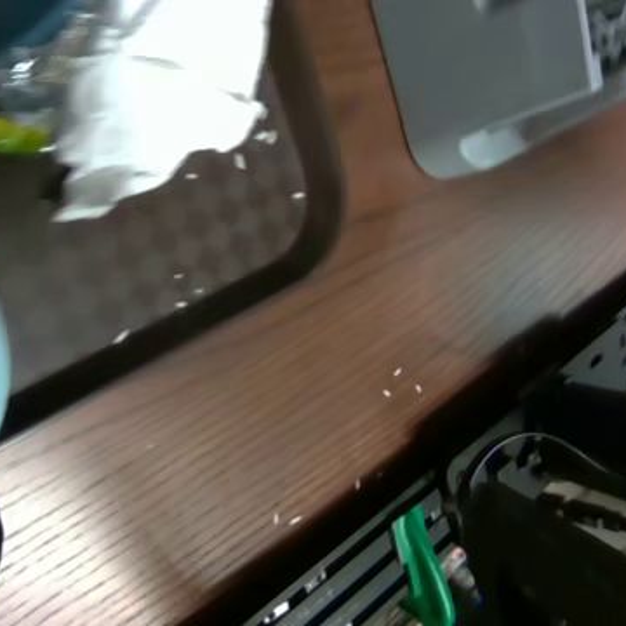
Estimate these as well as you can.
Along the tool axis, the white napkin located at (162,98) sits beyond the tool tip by 147 mm.
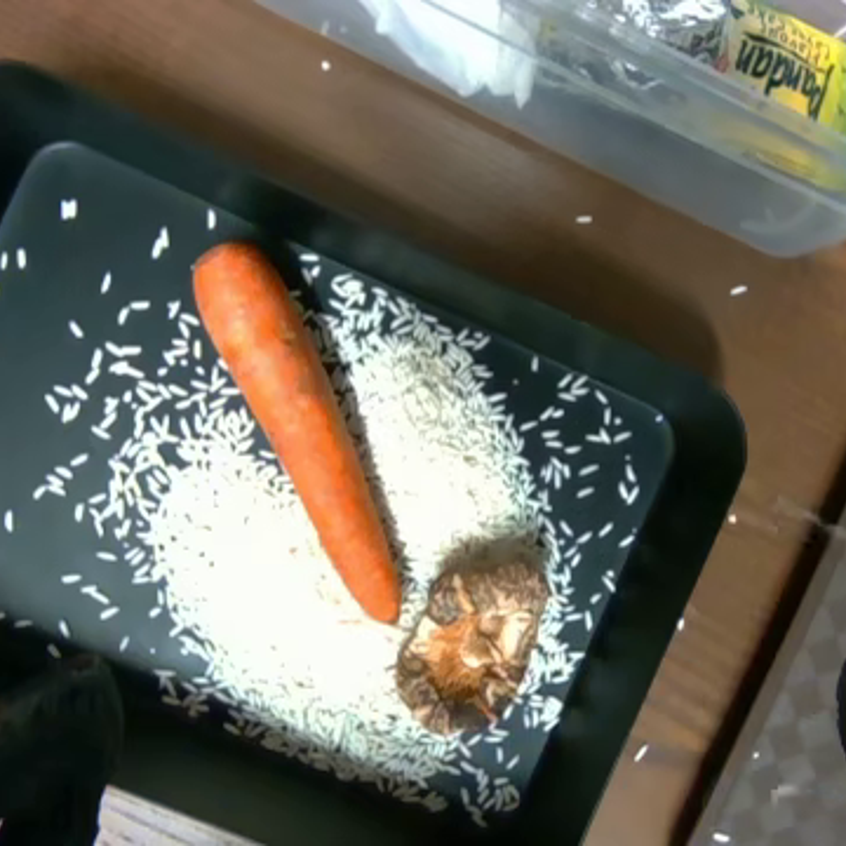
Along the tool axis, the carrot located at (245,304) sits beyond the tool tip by 161 mm.
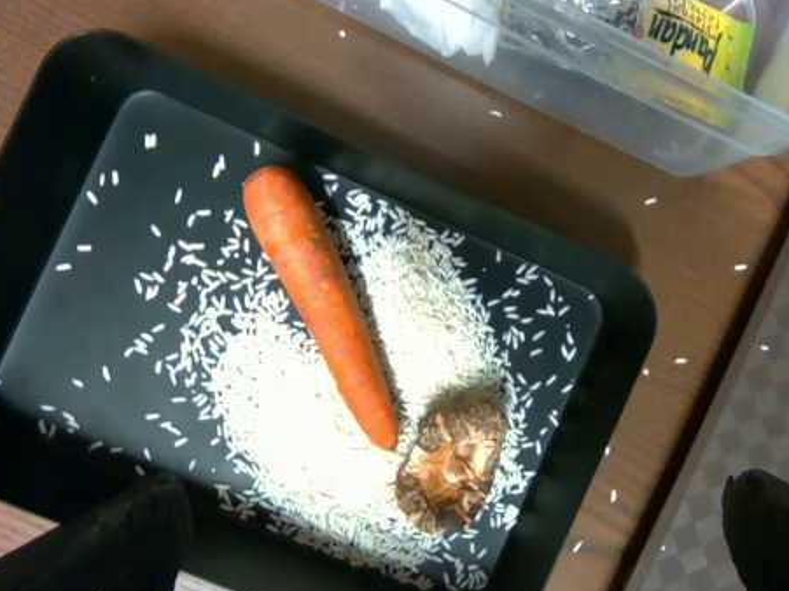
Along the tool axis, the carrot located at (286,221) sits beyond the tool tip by 158 mm.
